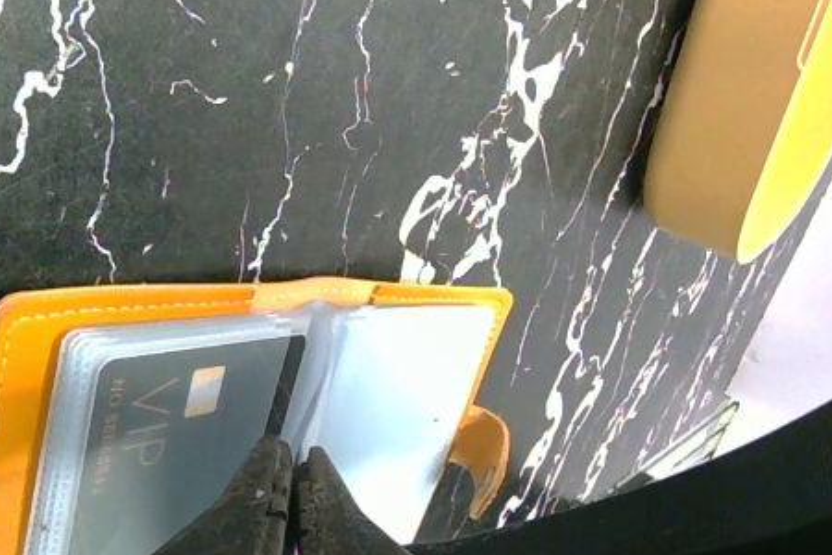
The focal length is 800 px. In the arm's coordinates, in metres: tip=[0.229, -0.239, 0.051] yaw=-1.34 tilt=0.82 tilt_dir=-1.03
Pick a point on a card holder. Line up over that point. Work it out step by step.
Card holder: pixel (141, 376)
Where the gripper would land: (200, 387)
Gap right in the picture ≈ -0.012 m
Gap up in the picture ≈ 0.010 m
Picture right, in the arm's axes = (cos(yaw), sin(yaw)) = (cos(-1.34), sin(-1.34)) = (0.229, -0.973)
Picture up, in the arm's axes = (-sin(yaw), cos(yaw)) = (0.973, 0.229)
Move = gap right * picture right + gap up * picture up = -0.012 * (0.229, -0.973) + 0.010 * (0.973, 0.229) = (0.007, 0.014) m
New position = tip + move = (0.229, -0.239) + (0.007, 0.014) = (0.236, -0.225) m
Length of the move = sqrt(0.007^2 + 0.014^2) = 0.016 m
Lined up before moving (within 0.02 m)? 0.016 < 0.02, so yes
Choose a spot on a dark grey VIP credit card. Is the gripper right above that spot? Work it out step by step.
Dark grey VIP credit card: pixel (189, 404)
Where the gripper would land: (200, 387)
Gap right in the picture ≈ -0.003 m
Gap up in the picture ≈ -0.002 m
Picture right, in the arm's axes = (cos(yaw), sin(yaw)) = (cos(-1.34), sin(-1.34)) = (0.229, -0.973)
Picture up, in the arm's axes = (-sin(yaw), cos(yaw)) = (0.973, 0.229)
Move = gap right * picture right + gap up * picture up = -0.003 * (0.229, -0.973) + (-0.002) * (0.973, 0.229) = (-0.003, 0.002) m
New position = tip + move = (0.229, -0.239) + (-0.003, 0.002) = (0.226, -0.237) m
Length of the move = sqrt((-0.003)^2 + 0.002^2) = 0.004 m
Lined up (within 0.02 m)? 0.004 < 0.02, so yes
